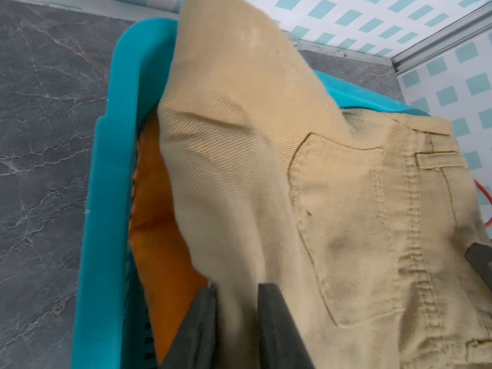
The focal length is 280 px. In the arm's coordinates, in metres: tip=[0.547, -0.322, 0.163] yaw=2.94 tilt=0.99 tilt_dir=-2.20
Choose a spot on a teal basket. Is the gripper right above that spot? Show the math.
Teal basket: at (113, 363)
Spot straight below the gripper: (232, 303)
Offset right in the picture ≈ -0.029 m
Offset up in the picture ≈ -0.020 m
Picture right, in the arm's axes = (cos(yaw), sin(yaw)) = (cos(2.94), sin(2.94)) = (-0.980, 0.200)
Picture up, in the arm's axes = (-sin(yaw), cos(yaw)) = (-0.200, -0.980)
Move = offset right × picture right + offset up × picture up = -0.029 × (-0.980, 0.200) + (-0.020) × (-0.200, -0.980) = (0.032, 0.014) m
New position = tip + move = (0.547, -0.322) + (0.032, 0.014) = (0.579, -0.308) m
Distance to move = √(0.032² + 0.014²) = 0.035 m
Lined up (within 0.02 m)? 0.035 ≥ 0.02, so no
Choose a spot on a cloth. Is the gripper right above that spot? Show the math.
Cloth: at (325, 201)
Spot straight below the gripper: (232, 303)
Offset right in the picture ≈ 0.096 m
Offset up in the picture ≈ 0.049 m
Picture right, in the arm's axes = (cos(yaw), sin(yaw)) = (cos(2.94), sin(2.94)) = (-0.980, 0.200)
Picture up, in the arm's axes = (-sin(yaw), cos(yaw)) = (-0.200, -0.980)
Move = offset right × picture right + offset up × picture up = 0.096 × (-0.980, 0.200) + 0.049 × (-0.200, -0.980) = (-0.104, -0.029) m
New position = tip + move = (0.547, -0.322) + (-0.104, -0.029) = (0.443, -0.351) m
Distance to move = √((-0.104)² + (-0.029)²) = 0.108 m
Lined up (within 0.02 m)? 0.108 ≥ 0.02, so no
